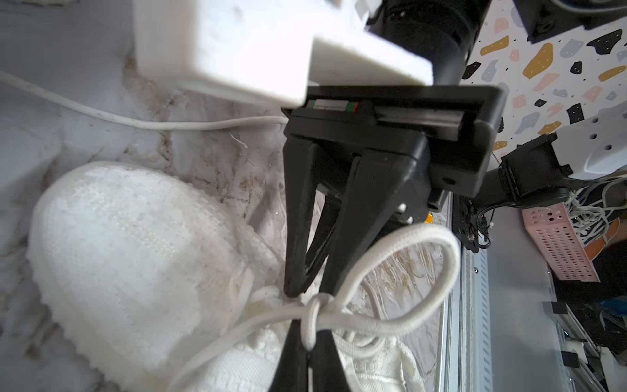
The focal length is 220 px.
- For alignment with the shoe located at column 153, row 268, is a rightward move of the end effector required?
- no
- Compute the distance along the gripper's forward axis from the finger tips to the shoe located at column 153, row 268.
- 0.7in.
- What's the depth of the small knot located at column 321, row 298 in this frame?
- 3.2in or so.
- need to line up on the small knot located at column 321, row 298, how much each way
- The offset is 0.2in right and 0.8in up.
